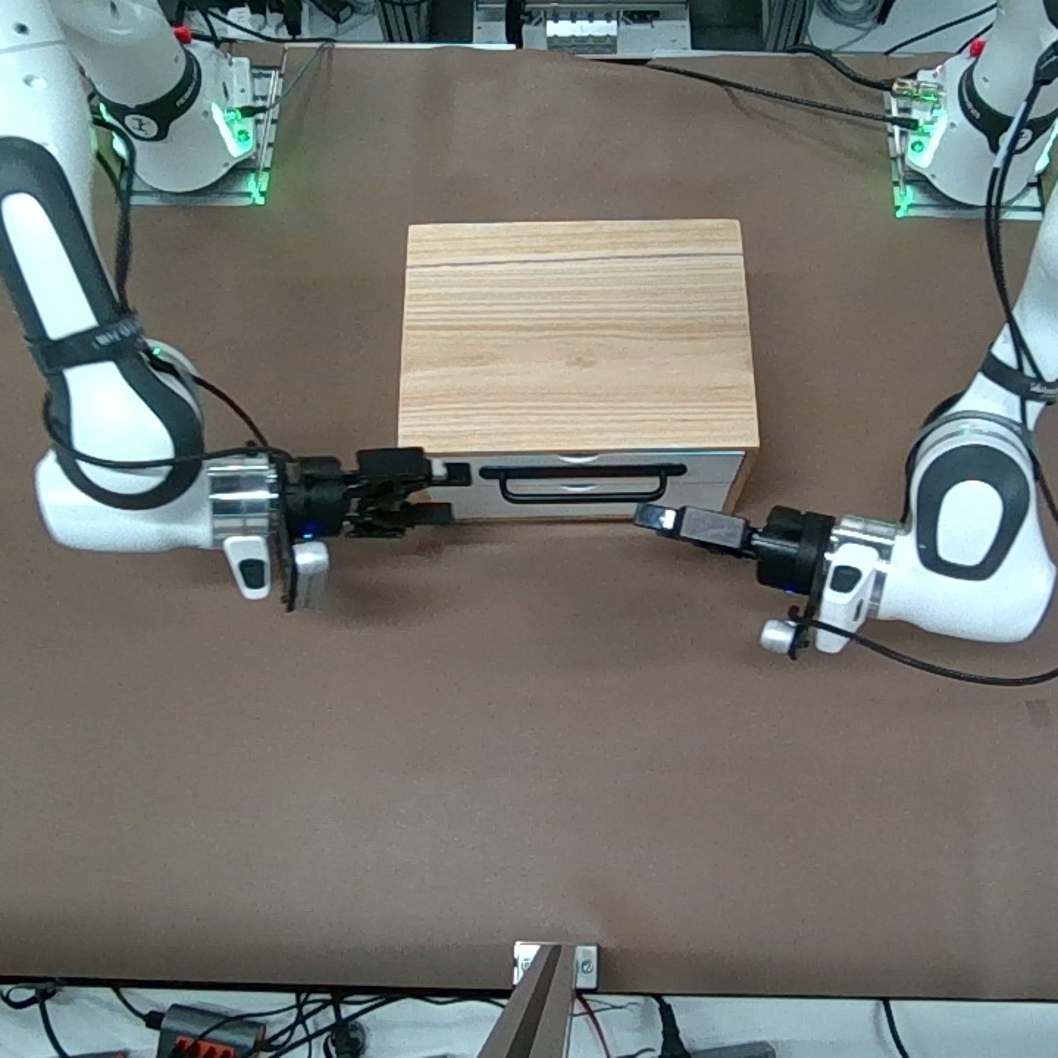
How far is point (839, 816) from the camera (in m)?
1.01
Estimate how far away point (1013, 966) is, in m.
0.96
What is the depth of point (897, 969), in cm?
96.4
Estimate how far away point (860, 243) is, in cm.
124.3
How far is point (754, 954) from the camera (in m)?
0.97
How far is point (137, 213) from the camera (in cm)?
126.3
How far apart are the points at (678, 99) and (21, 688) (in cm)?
109.6
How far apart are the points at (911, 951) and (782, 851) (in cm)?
15.7
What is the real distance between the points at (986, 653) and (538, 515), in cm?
52.6
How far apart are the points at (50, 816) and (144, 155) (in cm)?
80.2
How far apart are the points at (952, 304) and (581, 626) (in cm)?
62.7
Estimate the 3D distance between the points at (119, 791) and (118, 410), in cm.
53.2
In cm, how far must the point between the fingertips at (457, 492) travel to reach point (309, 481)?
14.6
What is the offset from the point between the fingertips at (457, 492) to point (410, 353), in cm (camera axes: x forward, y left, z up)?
3.2, 5.0, 14.0
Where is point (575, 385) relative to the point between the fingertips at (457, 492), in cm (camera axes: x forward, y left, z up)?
1.8, -11.3, 10.6
